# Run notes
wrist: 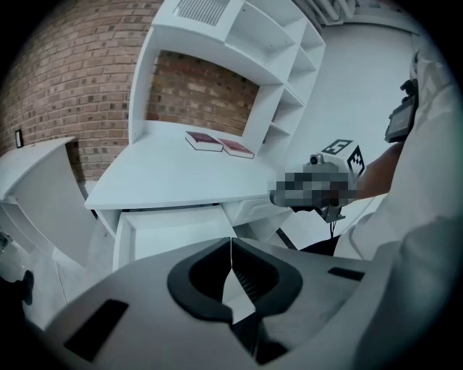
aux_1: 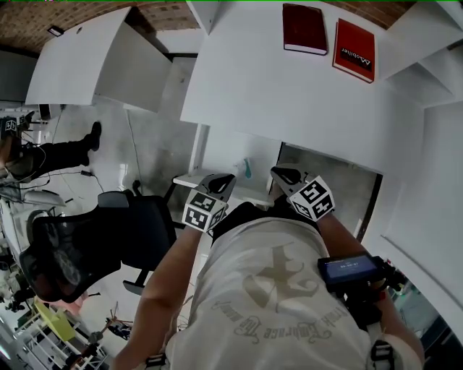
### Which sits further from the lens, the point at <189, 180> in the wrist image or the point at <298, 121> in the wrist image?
the point at <298, 121> in the wrist image

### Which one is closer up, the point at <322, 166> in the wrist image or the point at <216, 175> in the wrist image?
the point at <322, 166> in the wrist image

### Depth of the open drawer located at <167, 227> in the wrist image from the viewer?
34.8 cm

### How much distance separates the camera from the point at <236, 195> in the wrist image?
30.6 cm

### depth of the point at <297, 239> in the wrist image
87.3 cm

